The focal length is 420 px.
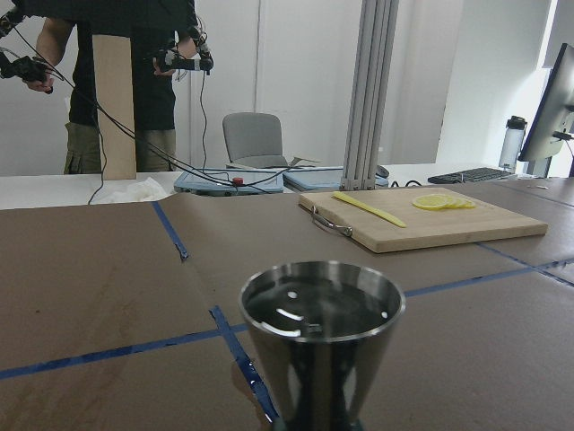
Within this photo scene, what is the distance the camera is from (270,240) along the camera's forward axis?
56.3cm

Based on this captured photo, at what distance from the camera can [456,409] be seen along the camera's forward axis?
28.3cm

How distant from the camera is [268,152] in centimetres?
247.0

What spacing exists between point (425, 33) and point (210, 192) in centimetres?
213.2

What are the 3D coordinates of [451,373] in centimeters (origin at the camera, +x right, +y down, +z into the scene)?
(12.6, 11.9, 32.0)

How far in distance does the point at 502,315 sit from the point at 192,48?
1308 mm

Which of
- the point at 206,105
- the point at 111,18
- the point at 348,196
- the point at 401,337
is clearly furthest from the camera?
the point at 206,105

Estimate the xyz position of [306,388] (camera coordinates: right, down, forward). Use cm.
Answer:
(0.8, 6.9, 17.0)

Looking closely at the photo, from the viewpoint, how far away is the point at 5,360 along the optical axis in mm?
300

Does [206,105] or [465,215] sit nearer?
[465,215]

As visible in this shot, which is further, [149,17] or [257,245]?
[149,17]

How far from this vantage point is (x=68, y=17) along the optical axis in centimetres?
106.8

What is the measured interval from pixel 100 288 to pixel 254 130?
6.640ft

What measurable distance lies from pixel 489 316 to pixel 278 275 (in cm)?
29.5

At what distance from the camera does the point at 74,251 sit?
1.592 feet

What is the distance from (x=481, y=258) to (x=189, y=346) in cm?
39.9

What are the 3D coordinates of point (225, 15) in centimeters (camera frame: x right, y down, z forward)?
(-36.4, -118.8, 245.1)

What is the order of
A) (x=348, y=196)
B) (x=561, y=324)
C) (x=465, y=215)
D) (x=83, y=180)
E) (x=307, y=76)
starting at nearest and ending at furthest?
(x=561, y=324)
(x=465, y=215)
(x=348, y=196)
(x=83, y=180)
(x=307, y=76)

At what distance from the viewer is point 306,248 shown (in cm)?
54.3

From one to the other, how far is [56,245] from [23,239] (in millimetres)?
48

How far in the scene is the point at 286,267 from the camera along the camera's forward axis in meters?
0.205

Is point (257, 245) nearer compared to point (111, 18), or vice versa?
point (257, 245)

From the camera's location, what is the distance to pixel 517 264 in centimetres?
53.6
